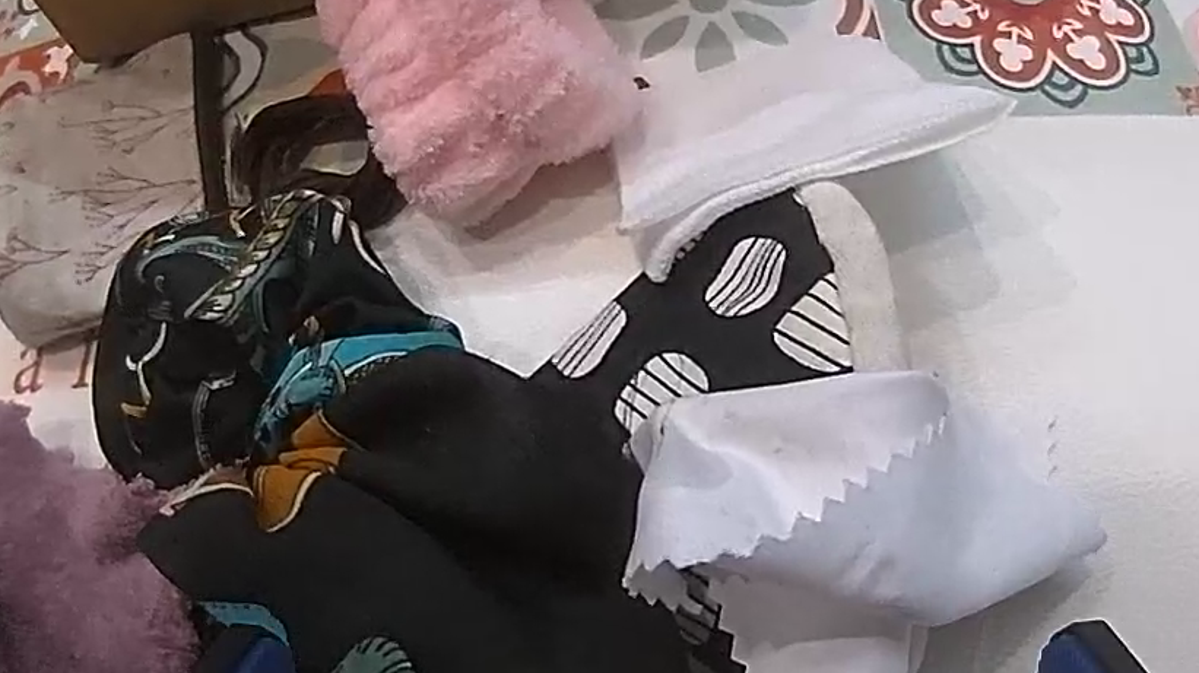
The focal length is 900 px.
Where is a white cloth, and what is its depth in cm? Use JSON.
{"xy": [857, 511], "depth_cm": 10.9}
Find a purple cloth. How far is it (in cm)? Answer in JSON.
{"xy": [95, 637], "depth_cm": 16.1}
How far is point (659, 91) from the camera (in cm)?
22.5
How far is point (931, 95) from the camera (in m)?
0.162
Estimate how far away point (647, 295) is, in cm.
16.6
